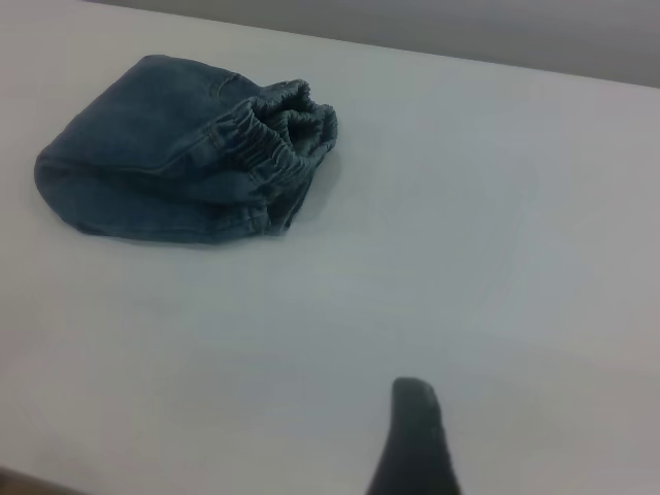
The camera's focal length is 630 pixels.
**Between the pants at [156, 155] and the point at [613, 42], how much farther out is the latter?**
0.212 metres.

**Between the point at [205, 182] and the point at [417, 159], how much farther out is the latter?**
0.091 metres.

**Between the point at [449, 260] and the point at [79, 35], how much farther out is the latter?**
0.236 metres.

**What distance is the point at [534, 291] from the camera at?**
0.538 metres.

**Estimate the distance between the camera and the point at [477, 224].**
0.587 metres.

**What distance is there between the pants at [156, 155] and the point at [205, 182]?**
0.049 metres.

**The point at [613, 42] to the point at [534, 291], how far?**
0.403 metres.

